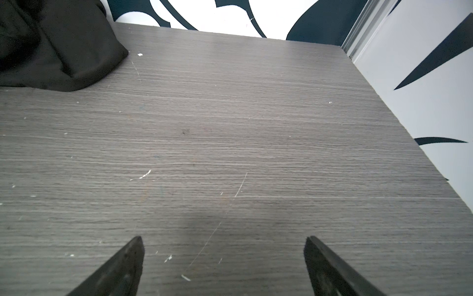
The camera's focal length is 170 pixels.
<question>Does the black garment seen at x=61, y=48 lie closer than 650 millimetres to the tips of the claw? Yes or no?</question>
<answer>Yes</answer>
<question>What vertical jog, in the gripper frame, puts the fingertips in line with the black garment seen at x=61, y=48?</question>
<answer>Up: 101 millimetres</answer>
